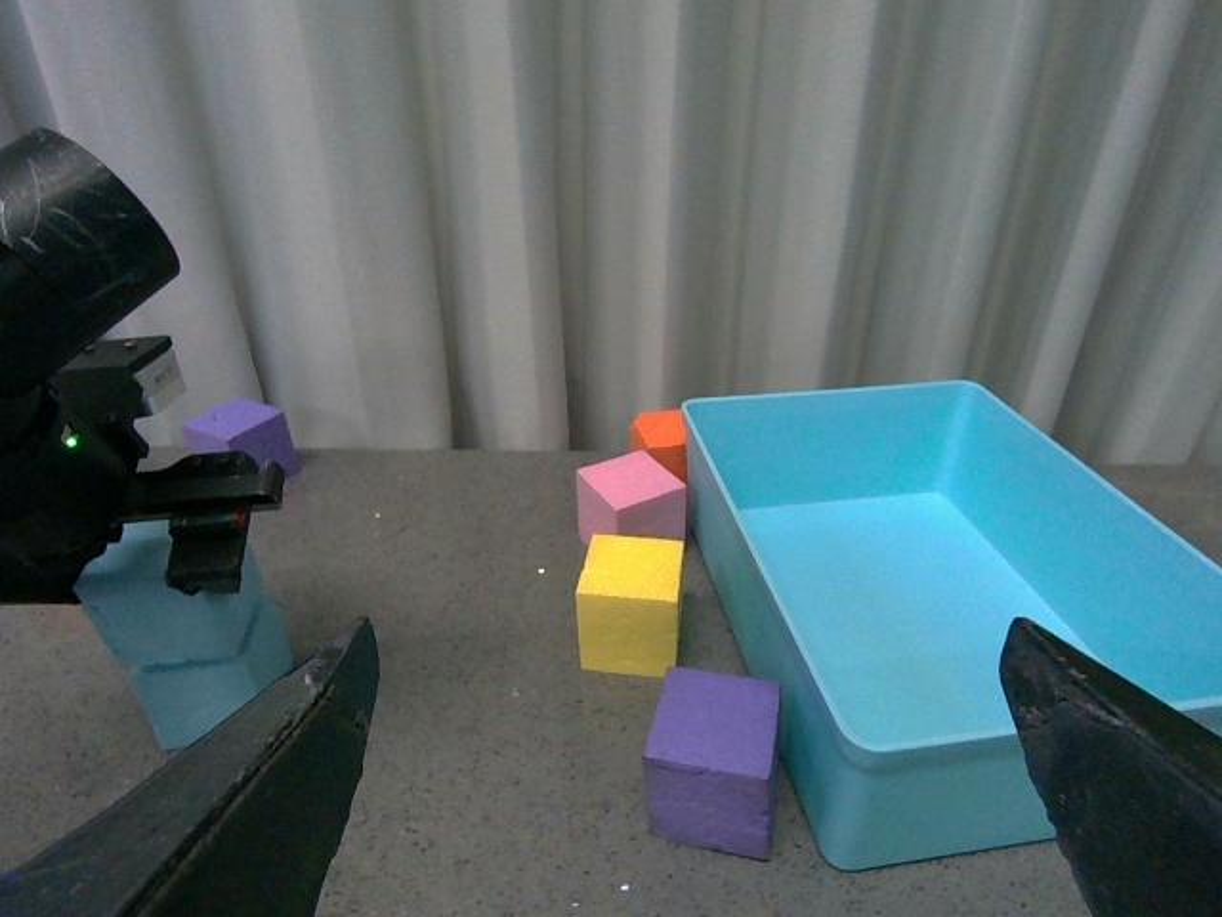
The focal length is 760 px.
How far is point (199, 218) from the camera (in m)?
0.615
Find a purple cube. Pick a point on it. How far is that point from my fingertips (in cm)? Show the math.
Where the fingertips would meet: pixel (671, 638), depth ≈ 10.0 cm
Purple cube: pixel (711, 749), depth ≈ 34.5 cm
Forward = object depth - fingertip depth = 34.5 - 10.0 = 24.5 cm
Right of the fingertips ≈ 3.7 cm
Down from the fingertips ≈ 10.6 cm
Straight-line distance = sqrt(forward^2 + right^2 + down^2) = sqrt(24.5^2 + 3.7^2 + 10.6^2) = 26.9 cm
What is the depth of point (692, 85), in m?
0.571
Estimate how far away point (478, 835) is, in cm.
37.6
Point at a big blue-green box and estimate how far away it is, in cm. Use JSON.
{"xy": [881, 526], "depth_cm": 60.0}
